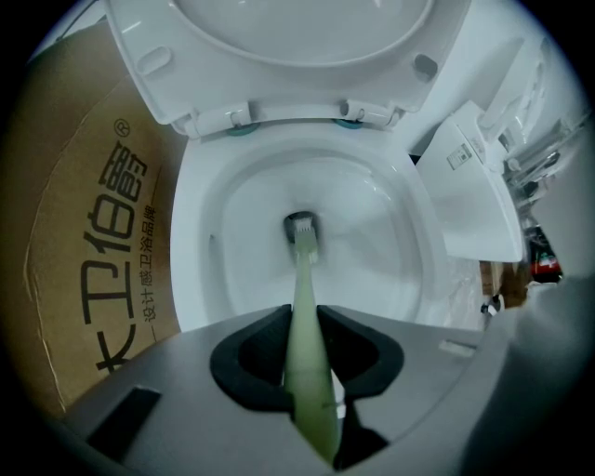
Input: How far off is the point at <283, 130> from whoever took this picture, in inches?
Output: around 6.7 in
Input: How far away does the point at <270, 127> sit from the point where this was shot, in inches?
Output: around 6.6 in
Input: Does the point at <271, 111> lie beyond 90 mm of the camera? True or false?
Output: true
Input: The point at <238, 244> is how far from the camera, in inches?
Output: around 8.5 in
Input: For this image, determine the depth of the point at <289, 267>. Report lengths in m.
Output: around 0.299 m
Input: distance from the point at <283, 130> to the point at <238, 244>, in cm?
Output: around 18.6 cm
